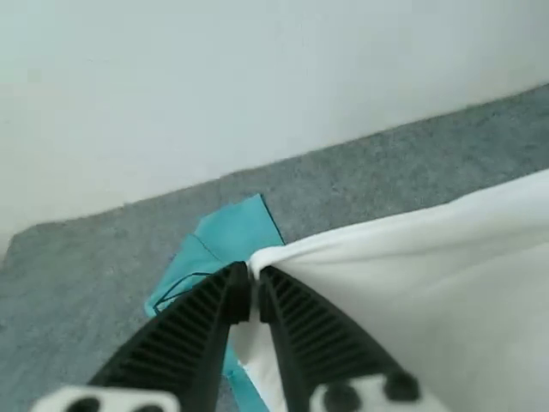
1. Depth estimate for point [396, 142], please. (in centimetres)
42.0 centimetres
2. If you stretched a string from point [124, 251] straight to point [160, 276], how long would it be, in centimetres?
6.2 centimetres
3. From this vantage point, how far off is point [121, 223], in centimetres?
46.0 centimetres
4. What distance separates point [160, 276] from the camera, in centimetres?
40.8 centimetres
